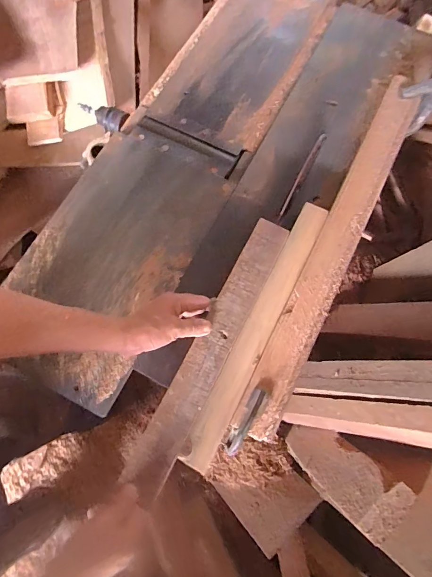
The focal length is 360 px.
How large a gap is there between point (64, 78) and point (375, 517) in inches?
50.51

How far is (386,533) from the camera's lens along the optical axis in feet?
1.931

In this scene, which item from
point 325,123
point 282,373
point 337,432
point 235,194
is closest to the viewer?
point 282,373

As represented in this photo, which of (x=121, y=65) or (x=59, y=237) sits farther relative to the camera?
(x=121, y=65)

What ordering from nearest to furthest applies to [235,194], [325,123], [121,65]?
1. [235,194]
2. [325,123]
3. [121,65]

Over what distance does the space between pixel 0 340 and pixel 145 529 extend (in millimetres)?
896

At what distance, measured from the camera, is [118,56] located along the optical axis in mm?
1151

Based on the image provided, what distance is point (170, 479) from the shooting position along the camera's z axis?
109.5cm

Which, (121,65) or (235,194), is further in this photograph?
(121,65)

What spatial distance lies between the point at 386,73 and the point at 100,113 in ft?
1.975

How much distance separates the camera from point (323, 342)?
39.21 inches

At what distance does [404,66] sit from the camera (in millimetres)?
762

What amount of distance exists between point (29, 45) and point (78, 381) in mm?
1008

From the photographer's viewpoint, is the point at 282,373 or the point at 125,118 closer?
the point at 282,373

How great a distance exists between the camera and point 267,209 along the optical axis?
25.16 inches

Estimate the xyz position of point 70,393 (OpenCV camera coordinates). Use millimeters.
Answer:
(-224, 160, 550)

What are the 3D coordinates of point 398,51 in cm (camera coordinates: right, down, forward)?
(39.3, -51.0, 77.1)

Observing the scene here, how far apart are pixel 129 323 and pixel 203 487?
2.463 ft

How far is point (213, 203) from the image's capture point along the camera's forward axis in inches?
25.63

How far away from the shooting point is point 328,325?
1.034 meters

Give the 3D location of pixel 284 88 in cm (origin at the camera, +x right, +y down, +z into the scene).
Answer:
(14.2, -41.5, 74.3)

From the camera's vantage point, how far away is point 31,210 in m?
1.098

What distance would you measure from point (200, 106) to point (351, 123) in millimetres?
308
